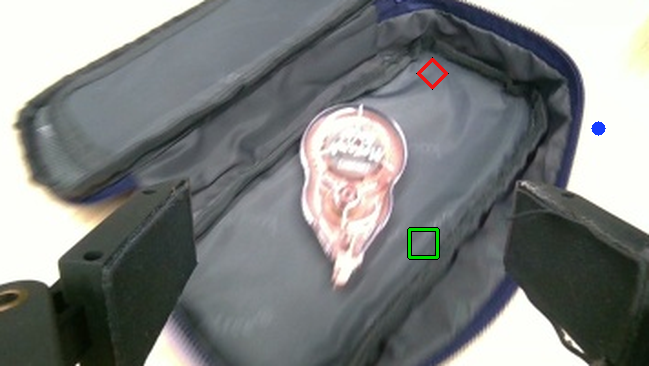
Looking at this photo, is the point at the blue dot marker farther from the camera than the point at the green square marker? yes
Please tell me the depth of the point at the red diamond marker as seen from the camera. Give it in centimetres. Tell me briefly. About 23.7 cm from the camera.
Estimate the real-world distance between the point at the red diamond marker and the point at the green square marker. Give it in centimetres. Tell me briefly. That's roughly 11.0 cm.
